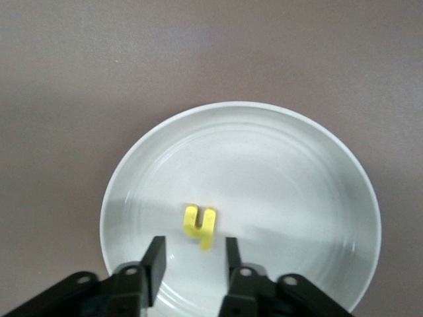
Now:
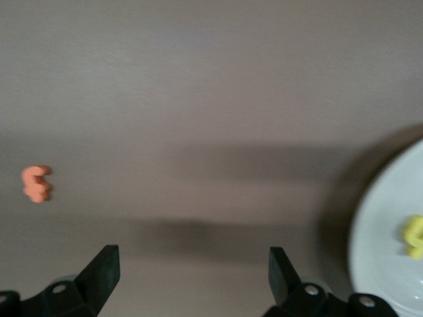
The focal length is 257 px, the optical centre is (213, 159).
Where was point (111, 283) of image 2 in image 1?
on the gripper
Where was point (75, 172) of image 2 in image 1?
out of view
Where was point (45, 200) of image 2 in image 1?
out of view
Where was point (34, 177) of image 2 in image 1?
out of view
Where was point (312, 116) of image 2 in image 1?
[97, 72]
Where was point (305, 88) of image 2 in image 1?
[91, 40]
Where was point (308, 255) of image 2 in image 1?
[88, 222]
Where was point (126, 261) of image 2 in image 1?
out of view
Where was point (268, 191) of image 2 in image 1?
[49, 144]
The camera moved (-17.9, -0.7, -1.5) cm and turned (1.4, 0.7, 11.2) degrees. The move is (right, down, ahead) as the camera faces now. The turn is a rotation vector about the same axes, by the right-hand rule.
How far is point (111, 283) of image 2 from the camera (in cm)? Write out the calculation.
In image 1: it moves with the camera, so can't triangulate
Estimated depth ≈ 13.8 cm
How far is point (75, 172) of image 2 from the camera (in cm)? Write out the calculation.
In image 1: out of view, so can't triangulate
Estimated depth ≈ 21.6 cm
